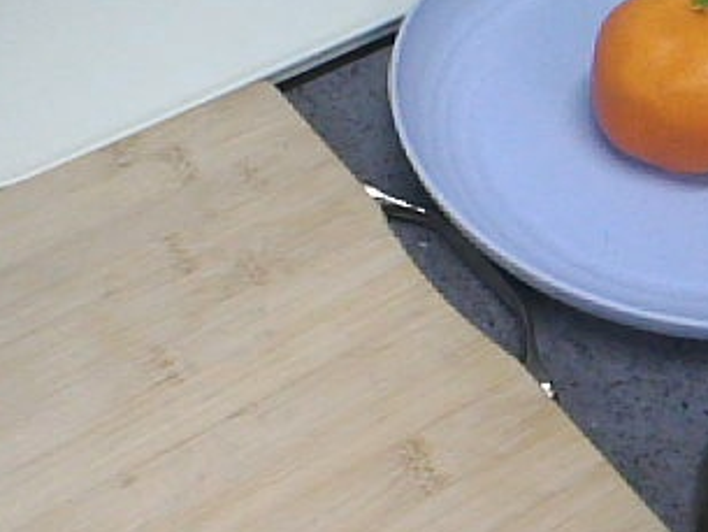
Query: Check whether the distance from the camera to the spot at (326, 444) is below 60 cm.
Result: Yep
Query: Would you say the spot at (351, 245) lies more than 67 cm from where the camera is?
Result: Nope
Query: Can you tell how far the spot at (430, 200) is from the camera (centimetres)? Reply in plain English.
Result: The distance between the lens and the spot at (430, 200) is 42.9 cm.
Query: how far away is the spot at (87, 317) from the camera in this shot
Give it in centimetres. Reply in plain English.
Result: Relative to the camera, the spot at (87, 317) sits at a depth of 37.5 cm.
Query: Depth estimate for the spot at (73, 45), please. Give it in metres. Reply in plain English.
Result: From the lens, the spot at (73, 45) is about 0.481 m away.
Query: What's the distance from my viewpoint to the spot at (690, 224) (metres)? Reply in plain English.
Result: The distance between the lens and the spot at (690, 224) is 0.413 m.
